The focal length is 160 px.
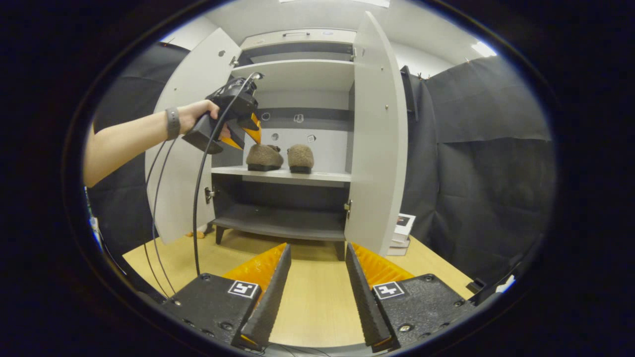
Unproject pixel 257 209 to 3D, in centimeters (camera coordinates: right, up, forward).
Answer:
(-25.0, -12.9, 61.1)

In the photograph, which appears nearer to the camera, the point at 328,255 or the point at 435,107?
the point at 328,255

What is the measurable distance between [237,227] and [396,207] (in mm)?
452

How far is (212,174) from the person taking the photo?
1.492 ft

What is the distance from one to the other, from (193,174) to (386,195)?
49.1 centimetres

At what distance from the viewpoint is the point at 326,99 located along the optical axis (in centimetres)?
65.5

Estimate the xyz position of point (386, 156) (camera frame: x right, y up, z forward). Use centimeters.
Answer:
(10.1, 4.2, 21.5)

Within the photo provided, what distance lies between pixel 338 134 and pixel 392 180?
0.55 meters

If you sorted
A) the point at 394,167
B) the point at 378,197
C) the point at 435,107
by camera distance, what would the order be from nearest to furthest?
1. the point at 394,167
2. the point at 378,197
3. the point at 435,107

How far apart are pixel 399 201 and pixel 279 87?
0.75 meters

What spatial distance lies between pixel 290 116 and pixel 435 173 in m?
1.04

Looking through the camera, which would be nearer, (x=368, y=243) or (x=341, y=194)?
(x=368, y=243)

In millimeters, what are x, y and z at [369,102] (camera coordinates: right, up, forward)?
(110, 191, 284)

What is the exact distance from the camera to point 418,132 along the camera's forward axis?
0.91 meters

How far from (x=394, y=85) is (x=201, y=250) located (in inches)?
28.72

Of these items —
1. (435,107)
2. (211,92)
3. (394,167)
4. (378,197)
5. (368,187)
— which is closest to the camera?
(394,167)

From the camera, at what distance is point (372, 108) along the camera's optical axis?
27.2cm

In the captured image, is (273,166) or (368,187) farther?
(273,166)

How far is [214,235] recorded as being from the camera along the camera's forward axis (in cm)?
53.4

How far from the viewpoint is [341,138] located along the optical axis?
2.253 feet

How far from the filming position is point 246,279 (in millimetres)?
80

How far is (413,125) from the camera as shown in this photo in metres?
0.91

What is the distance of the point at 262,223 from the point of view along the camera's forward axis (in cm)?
48.2
